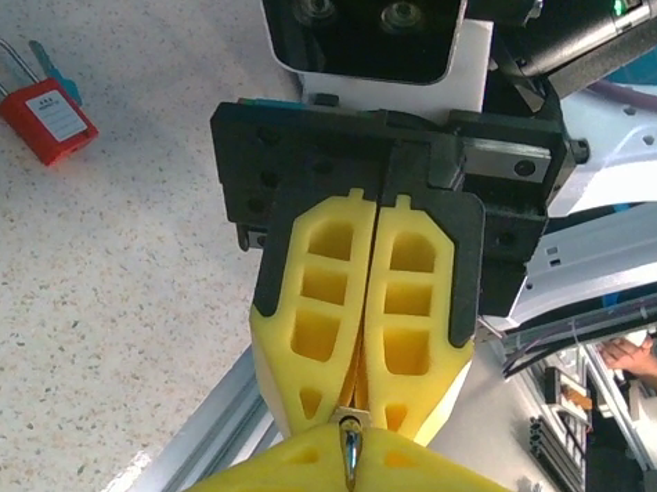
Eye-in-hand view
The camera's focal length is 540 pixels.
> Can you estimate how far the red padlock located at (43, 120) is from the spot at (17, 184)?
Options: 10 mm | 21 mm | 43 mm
43 mm
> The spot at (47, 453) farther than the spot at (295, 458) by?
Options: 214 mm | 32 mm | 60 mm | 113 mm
214 mm
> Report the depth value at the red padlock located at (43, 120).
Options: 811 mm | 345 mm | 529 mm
345 mm
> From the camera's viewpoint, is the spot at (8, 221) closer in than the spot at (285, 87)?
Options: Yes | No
Yes
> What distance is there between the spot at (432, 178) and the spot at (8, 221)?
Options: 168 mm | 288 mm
288 mm
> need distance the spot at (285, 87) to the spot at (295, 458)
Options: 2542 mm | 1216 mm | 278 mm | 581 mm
581 mm
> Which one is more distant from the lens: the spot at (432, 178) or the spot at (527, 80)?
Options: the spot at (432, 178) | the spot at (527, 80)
the spot at (527, 80)
